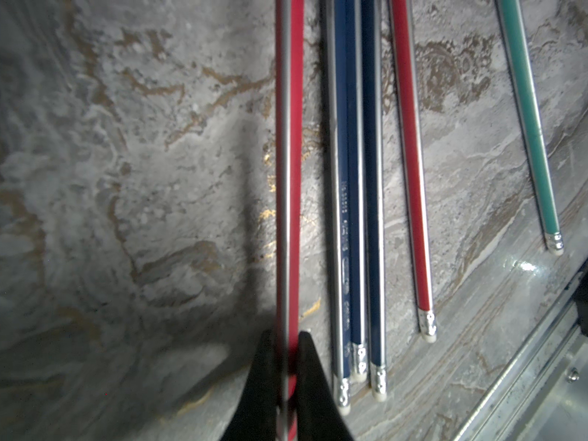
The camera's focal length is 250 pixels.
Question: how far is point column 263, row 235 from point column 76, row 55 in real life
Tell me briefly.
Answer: Best guess: 6.9 cm.

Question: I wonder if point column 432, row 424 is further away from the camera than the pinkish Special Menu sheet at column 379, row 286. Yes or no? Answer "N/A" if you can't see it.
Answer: N/A

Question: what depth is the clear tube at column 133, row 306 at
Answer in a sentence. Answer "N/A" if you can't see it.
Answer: N/A

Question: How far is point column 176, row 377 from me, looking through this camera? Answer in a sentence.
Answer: It's about 8.8 cm away.

